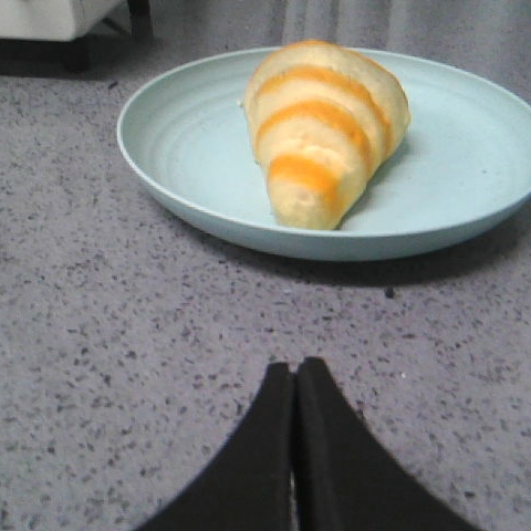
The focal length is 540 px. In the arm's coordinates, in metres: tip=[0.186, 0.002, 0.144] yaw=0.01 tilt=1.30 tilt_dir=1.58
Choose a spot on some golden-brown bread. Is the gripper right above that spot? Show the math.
Golden-brown bread: pixel (328, 116)
Spot straight below the gripper: (309, 498)
Offset right in the image ≈ 0.014 m
Offset up in the image ≈ 0.147 m
Image right, in the arm's axes = (cos(yaw), sin(yaw)) = (cos(0.01), sin(0.01)) = (1.000, 0.010)
Image up, in the arm's axes = (-sin(yaw), cos(yaw)) = (-0.010, 1.000)
Move = offset right × image right + offset up × image up = 0.014 × (1.000, 0.010) + 0.147 × (-0.010, 1.000) = (0.013, 0.147) m
New position = tip + move = (0.186, 0.002) + (0.013, 0.147) = (0.199, 0.149) m
Distance to move = √(0.013² + 0.147²) = 0.148 m
Lined up (within 0.02 m)? 0.148 ≥ 0.02, so no
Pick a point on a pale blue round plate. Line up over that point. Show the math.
Pale blue round plate: pixel (472, 157)
Spot straight below the gripper: (309, 498)
Offset right in the image ≈ 0.091 m
Offset up in the image ≈ 0.179 m
Image right, in the arm's axes = (cos(yaw), sin(yaw)) = (cos(0.01), sin(0.01)) = (1.000, 0.010)
Image up, in the arm's axes = (-sin(yaw), cos(yaw)) = (-0.010, 1.000)
Move = offset right × image right + offset up × image up = 0.091 × (1.000, 0.010) + 0.179 × (-0.010, 1.000) = (0.089, 0.180) m
New position = tip + move = (0.186, 0.002) + (0.089, 0.180) = (0.275, 0.182) m
Distance to move = √(0.089² + 0.180²) = 0.201 m
Already lined up (within 0.02 m)? 0.201 ≥ 0.02, so no
